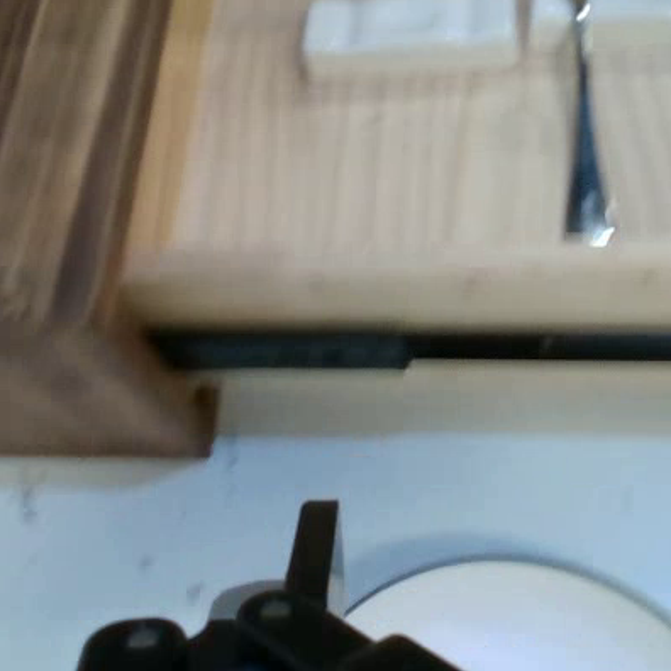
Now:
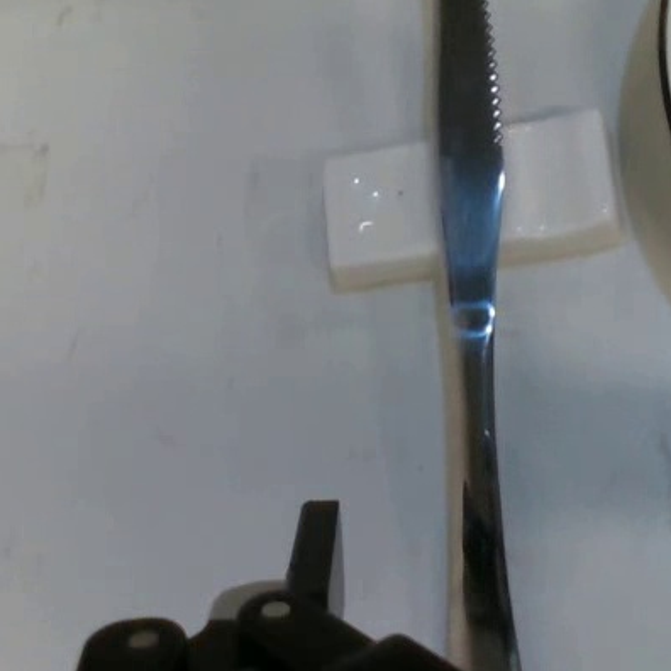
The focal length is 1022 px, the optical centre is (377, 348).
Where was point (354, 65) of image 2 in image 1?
out of view
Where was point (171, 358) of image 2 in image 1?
out of view
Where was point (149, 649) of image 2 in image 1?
on the gripper
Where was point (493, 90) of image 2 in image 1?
out of view
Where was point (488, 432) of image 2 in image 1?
out of view
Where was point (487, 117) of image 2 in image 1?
out of view
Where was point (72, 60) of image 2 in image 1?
out of view
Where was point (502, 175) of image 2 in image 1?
out of view
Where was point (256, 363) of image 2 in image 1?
out of view
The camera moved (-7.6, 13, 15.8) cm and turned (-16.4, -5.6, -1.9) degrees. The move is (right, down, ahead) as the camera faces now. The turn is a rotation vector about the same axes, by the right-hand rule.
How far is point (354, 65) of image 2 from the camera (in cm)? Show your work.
Match in image 1: out of view, so can't triangulate
Depth by eye ≈ 29.3 cm
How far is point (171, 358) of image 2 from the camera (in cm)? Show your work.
Match in image 1: out of view, so can't triangulate
Depth by eye ≈ 28.7 cm
